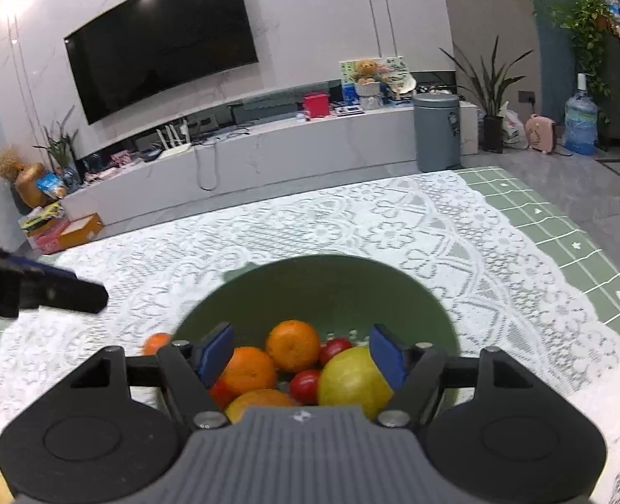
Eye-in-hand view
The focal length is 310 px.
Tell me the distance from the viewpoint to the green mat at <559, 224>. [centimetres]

Approx. 35.0 cm.

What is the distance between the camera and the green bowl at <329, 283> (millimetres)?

Approx. 263 mm.

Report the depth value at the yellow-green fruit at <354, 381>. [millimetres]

Approx. 179 mm.

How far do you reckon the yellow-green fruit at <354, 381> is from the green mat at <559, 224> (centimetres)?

Approx. 39.6 cm.

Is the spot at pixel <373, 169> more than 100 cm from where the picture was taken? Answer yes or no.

Yes.

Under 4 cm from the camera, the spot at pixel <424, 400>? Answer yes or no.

No.

